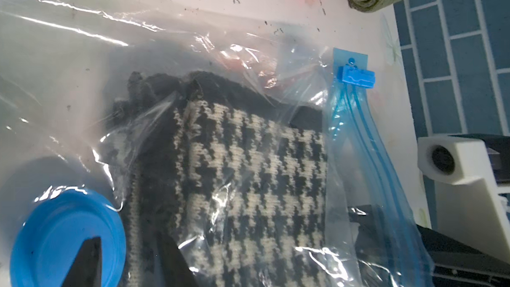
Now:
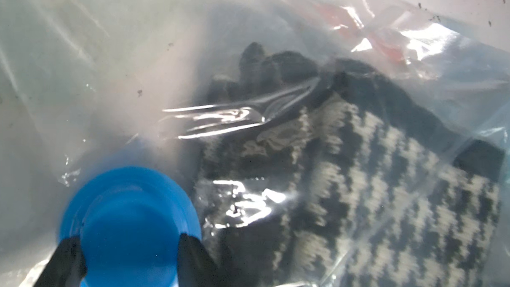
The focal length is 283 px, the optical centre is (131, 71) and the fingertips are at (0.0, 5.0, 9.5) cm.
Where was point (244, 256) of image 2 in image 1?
[157, 222]
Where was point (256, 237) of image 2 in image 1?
[162, 206]
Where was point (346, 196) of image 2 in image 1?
[212, 162]
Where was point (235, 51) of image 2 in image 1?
[126, 75]
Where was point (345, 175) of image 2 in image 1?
[207, 149]
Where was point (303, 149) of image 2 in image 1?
[181, 137]
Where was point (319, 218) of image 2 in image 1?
[197, 182]
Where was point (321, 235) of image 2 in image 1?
[201, 193]
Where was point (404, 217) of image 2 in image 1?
[260, 169]
